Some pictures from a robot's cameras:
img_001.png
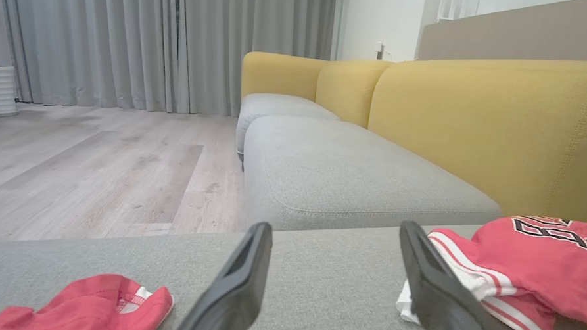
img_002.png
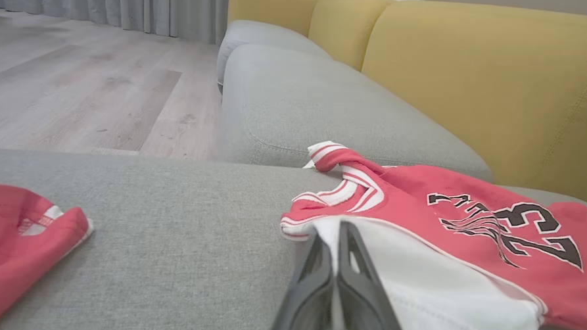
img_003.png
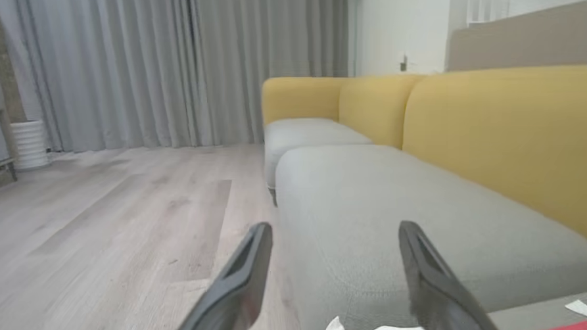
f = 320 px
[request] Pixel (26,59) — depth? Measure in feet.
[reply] around 10.2 feet
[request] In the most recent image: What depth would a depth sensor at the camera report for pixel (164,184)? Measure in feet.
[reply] around 7.1 feet
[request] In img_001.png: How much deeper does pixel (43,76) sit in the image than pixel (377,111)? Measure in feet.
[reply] around 5.4 feet
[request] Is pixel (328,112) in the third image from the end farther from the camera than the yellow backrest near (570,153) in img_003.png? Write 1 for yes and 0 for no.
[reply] 1
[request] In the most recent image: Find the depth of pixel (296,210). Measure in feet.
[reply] around 2.7 feet
